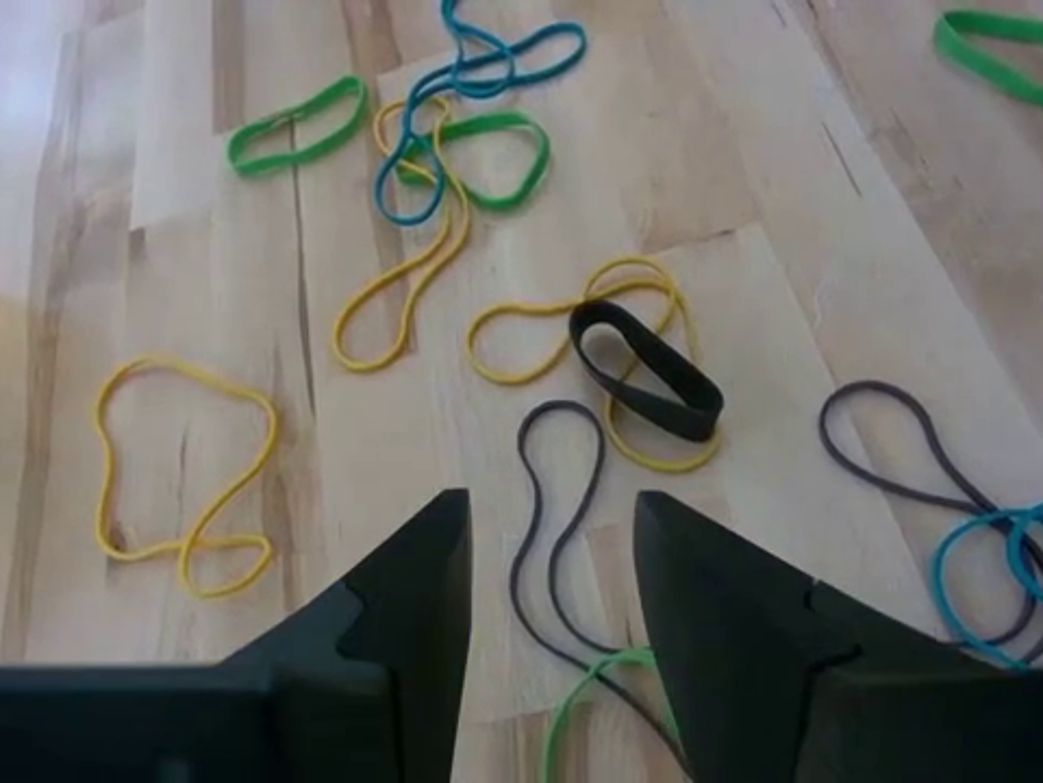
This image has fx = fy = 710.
(1) Range to the black strip seen at (685, 420) (millimetres)?
Solution: 212
(2) What's the overall length of the black strip seen at (685, 420) (millimetres)?
Solution: 60
(3) Quick check: width of the black strip seen at (685, 420) (millimetres)?
Solution: 24
